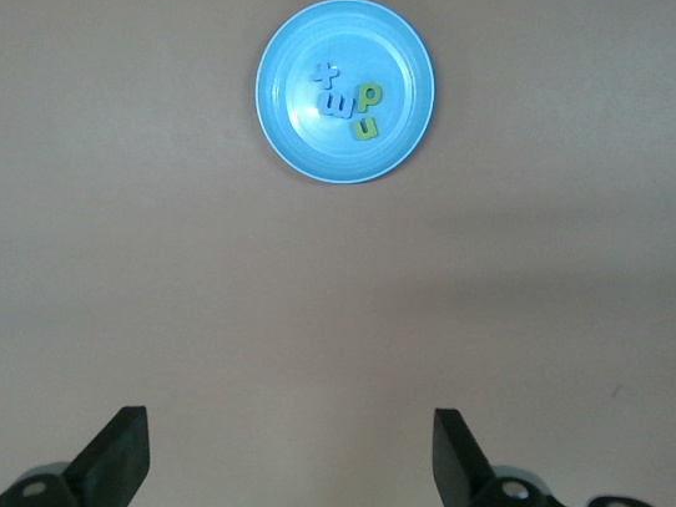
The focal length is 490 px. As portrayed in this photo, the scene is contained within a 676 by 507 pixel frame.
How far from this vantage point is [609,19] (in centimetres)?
53.8

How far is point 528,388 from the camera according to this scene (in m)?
0.619

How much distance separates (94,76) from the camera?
56.4cm

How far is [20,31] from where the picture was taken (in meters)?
0.557

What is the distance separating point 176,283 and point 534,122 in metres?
0.472

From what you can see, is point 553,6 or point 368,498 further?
point 368,498

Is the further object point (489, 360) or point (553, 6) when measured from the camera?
point (489, 360)

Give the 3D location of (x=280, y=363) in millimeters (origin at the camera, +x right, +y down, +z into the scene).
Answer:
(-75, 142, 623)

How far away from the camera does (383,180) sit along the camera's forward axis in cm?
57.7

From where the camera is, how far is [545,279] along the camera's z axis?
1.947ft

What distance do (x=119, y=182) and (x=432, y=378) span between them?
1.520 feet

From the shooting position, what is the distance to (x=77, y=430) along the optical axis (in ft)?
2.134

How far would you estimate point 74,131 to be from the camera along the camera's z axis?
0.577 m

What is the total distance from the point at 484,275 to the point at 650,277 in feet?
0.645

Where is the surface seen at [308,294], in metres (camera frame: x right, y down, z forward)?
(-0.037, 0.051, 0.605)

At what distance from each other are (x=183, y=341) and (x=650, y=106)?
0.624m

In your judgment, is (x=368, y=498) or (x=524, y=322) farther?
(x=368, y=498)
